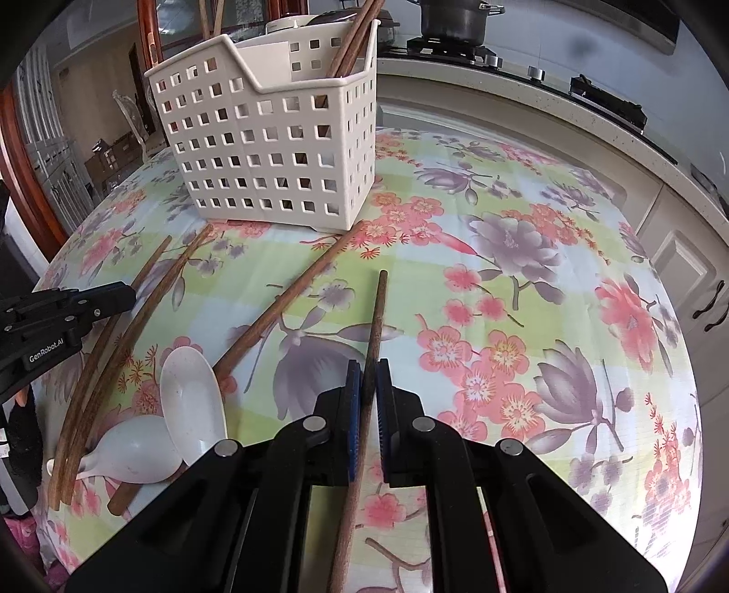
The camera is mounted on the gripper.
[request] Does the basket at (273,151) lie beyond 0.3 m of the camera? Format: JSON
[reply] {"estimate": false}
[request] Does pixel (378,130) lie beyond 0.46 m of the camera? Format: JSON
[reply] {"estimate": false}
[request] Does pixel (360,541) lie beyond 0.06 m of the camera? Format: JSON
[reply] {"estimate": true}
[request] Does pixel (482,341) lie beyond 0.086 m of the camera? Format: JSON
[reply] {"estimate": true}
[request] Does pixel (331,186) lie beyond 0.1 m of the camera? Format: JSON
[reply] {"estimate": true}
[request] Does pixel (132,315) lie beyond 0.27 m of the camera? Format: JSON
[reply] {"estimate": false}
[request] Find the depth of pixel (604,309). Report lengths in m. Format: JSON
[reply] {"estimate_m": 0.153}
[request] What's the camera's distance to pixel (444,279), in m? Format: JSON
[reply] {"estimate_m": 0.170}
